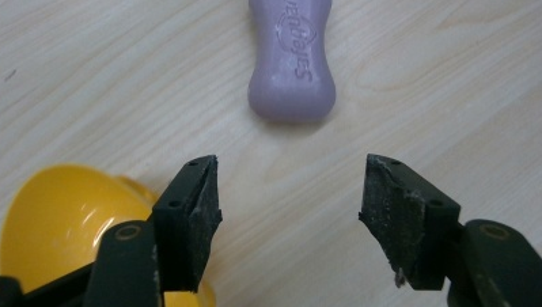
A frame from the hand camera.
(1) What's the distance from my viewpoint to the spot at pixel <97, 31>? Round it.
Solution: 19 cm
(2) the depth at the spot at pixel <467, 148>? Round it.
Solution: 20 cm
(3) distance from camera to the spot at pixel <518, 141>? Round it.
Solution: 20 cm
(4) Of the spot at pixel <109, 219> and the spot at pixel <495, 215>, which is a longer way from the camera?
Solution: The spot at pixel <495, 215>
(5) Quick one: depth of the spot at pixel <520, 179>? Round it.
Solution: 20 cm
